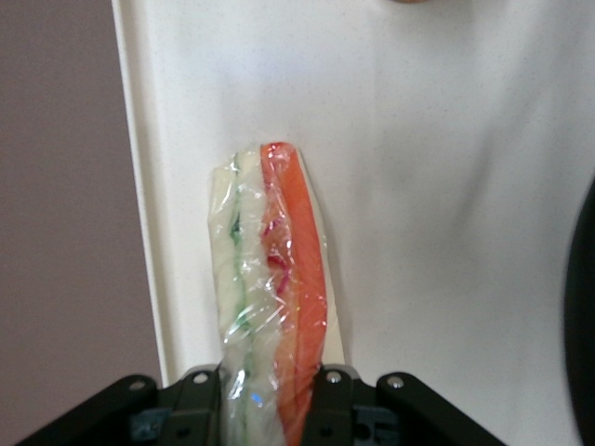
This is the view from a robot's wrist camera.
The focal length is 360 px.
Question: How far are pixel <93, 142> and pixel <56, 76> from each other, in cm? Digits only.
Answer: 3.4

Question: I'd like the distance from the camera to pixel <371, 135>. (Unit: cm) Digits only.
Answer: 17.5

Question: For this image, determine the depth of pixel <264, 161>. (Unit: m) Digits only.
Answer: 0.162

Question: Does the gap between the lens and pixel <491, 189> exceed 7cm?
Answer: yes

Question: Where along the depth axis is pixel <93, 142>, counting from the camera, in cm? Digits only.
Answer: 17.7

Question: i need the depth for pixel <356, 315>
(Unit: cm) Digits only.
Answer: 20.0

